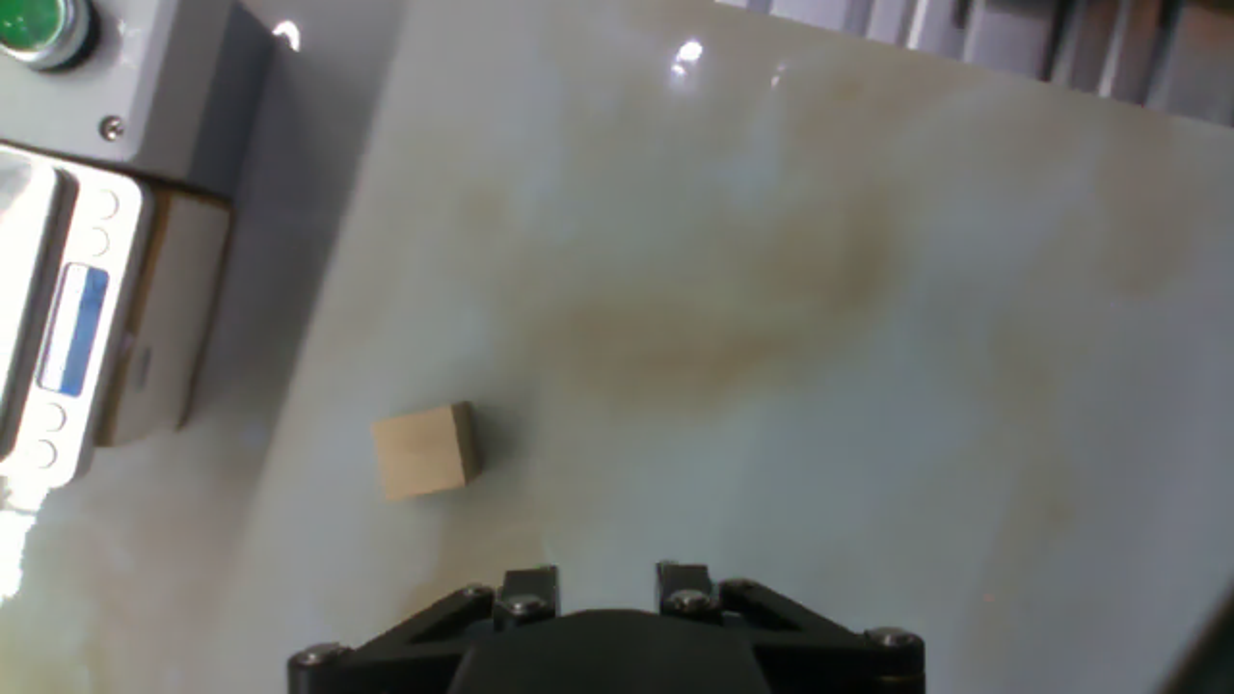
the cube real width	4 centimetres
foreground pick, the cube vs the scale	the scale
